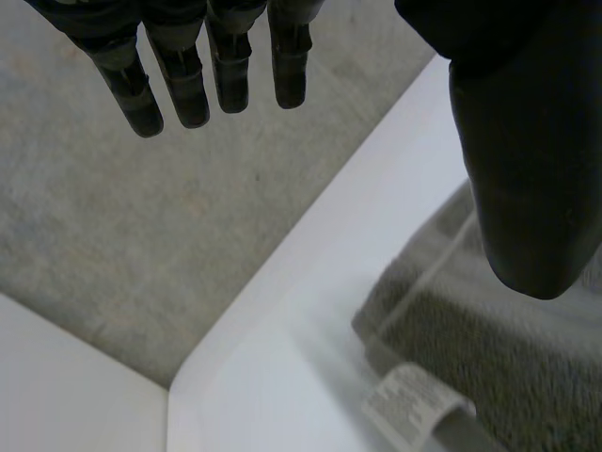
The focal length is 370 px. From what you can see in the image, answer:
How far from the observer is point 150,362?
0.585 metres

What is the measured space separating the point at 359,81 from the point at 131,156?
1.286 feet

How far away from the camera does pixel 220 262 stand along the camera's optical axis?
599 millimetres

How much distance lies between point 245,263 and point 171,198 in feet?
0.510

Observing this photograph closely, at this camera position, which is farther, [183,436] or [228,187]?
[228,187]

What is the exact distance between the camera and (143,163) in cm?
54.3

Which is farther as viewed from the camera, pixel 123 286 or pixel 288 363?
pixel 123 286

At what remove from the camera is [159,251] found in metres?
0.567

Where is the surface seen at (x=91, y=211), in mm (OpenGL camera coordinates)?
(-304, 26, -530)

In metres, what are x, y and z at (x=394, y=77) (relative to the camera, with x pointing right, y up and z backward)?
(0.165, 0.270, -0.654)

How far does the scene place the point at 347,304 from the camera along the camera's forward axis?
0.369 metres

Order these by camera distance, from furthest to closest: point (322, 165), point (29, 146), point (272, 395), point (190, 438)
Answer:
point (322, 165)
point (29, 146)
point (190, 438)
point (272, 395)

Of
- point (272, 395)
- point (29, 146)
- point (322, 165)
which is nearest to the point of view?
point (272, 395)

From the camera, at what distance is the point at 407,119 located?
1.881ft

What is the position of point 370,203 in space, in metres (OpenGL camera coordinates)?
(0.088, 0.033, -0.480)

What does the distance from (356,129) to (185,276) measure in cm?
37.9

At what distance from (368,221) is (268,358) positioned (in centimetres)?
19.7

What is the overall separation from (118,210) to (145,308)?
6.15 inches

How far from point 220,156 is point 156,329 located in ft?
0.951

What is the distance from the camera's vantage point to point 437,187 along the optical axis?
398mm

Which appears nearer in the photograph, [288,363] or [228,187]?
[288,363]

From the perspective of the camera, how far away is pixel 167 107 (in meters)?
0.543

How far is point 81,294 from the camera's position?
1.772ft
